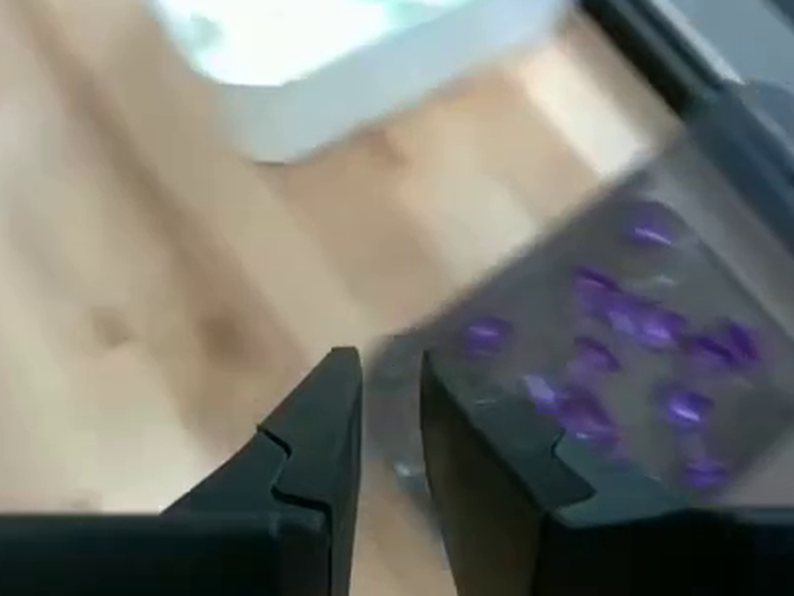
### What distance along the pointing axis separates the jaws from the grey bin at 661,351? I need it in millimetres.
About 147 mm

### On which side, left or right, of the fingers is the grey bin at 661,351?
Right

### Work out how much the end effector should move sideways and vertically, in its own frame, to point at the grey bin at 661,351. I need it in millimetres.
Right: 125 mm, down: 70 mm

